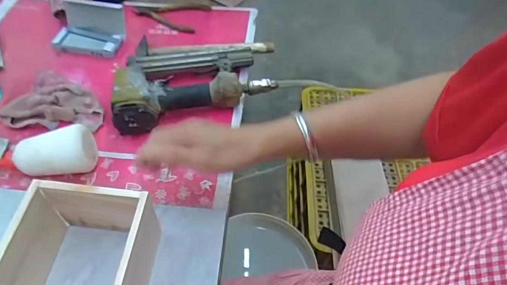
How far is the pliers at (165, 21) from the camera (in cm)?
72.9
